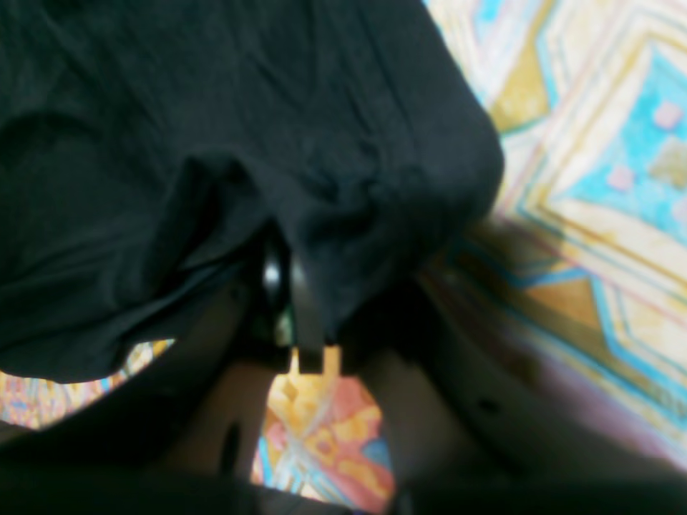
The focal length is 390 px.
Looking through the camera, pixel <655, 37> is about 8cm away.
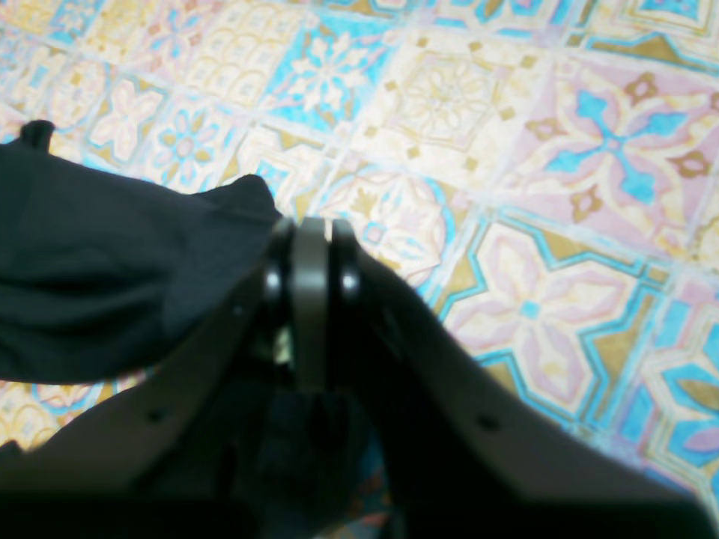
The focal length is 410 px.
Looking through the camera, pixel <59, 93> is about 38cm away.
